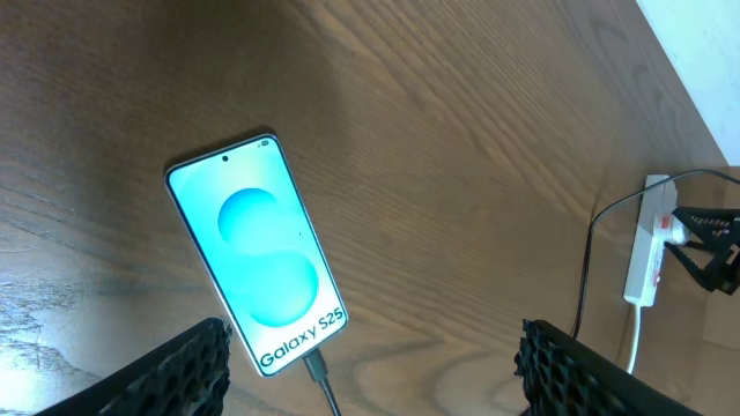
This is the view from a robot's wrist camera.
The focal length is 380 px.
1. tcp to the phone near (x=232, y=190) along the approach axis, how far
[cm]
~13.4cm
2. How far across, left or right, is the phone from the jaws, in cm?
Left 8.2cm
